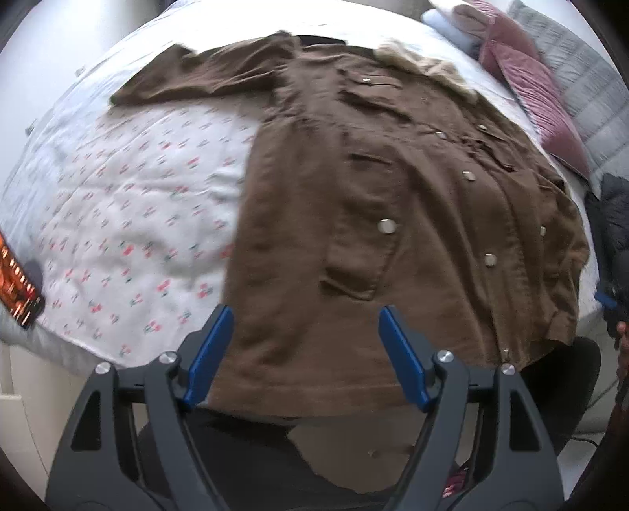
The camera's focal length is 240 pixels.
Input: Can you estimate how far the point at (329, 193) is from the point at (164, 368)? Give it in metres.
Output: 0.200
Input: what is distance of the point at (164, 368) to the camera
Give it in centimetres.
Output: 6.4
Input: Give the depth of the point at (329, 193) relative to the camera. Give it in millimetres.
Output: 226
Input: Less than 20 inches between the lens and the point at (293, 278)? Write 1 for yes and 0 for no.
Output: 1
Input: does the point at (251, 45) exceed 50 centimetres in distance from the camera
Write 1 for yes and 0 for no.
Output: 0
